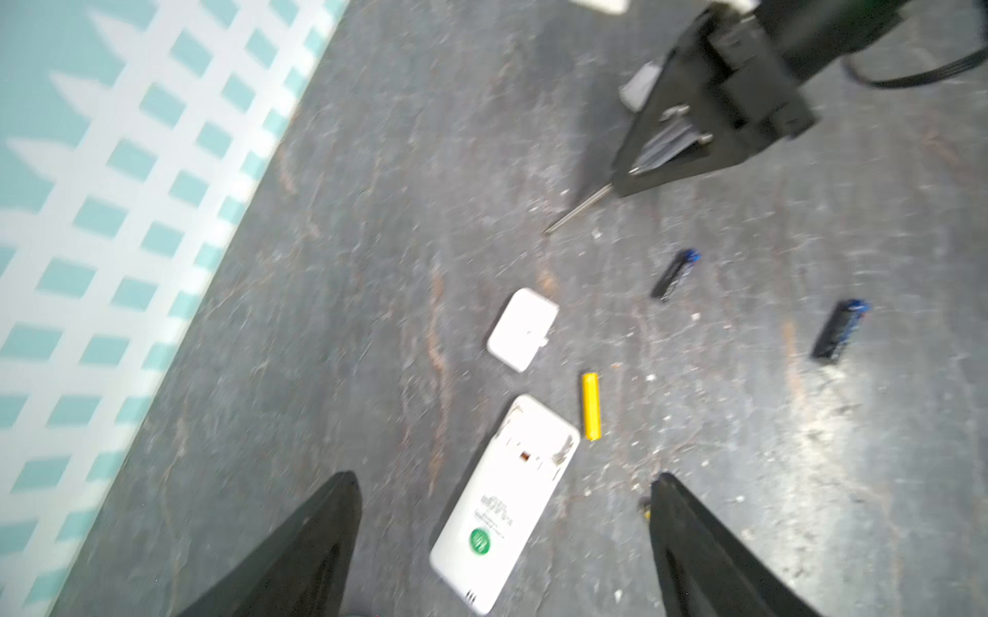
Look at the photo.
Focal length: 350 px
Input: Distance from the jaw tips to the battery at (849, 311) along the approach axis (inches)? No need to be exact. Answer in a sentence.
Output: Projected onto the approach axis, the distance from the fingertips to the battery at (849, 311) comes to 5in.
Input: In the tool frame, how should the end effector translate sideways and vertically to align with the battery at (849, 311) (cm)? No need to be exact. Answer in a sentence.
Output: The alignment correction needed for the battery at (849, 311) in the gripper's own frame is 23cm to the right and 2cm down.
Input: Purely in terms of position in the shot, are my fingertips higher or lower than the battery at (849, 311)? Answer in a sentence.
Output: In the shot, the fingertips appear lower than the battery at (849, 311).
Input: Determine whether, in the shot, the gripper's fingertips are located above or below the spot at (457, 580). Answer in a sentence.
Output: The gripper's fingertips appear above the spot at (457, 580) in the shot.
